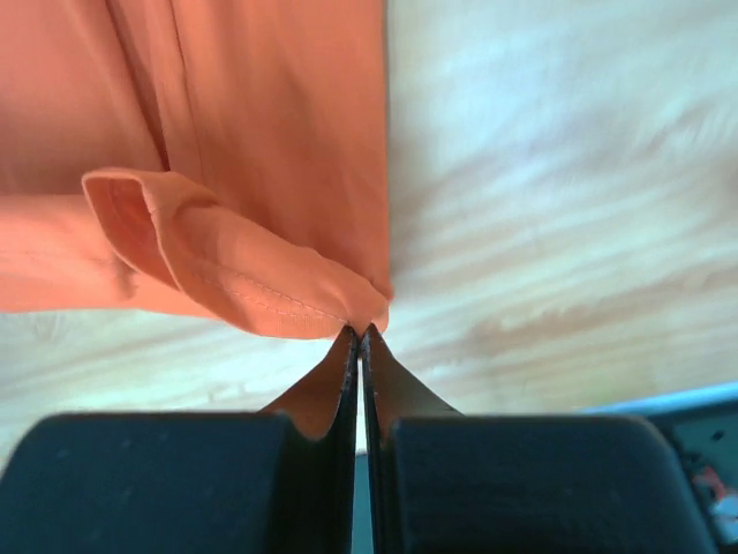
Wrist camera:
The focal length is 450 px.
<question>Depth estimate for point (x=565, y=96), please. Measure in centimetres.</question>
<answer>Around 18.6 cm.</answer>
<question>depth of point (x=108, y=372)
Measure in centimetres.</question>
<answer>Looks like 29.3 cm.</answer>
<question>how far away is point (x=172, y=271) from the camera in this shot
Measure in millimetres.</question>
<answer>Roughly 146 mm from the viewpoint.</answer>
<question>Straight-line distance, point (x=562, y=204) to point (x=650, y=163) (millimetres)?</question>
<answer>The distance is about 40 mm.</answer>
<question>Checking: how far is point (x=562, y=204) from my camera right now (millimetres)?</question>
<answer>Roughly 208 mm from the viewpoint.</answer>
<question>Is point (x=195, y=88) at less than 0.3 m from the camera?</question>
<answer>Yes.</answer>
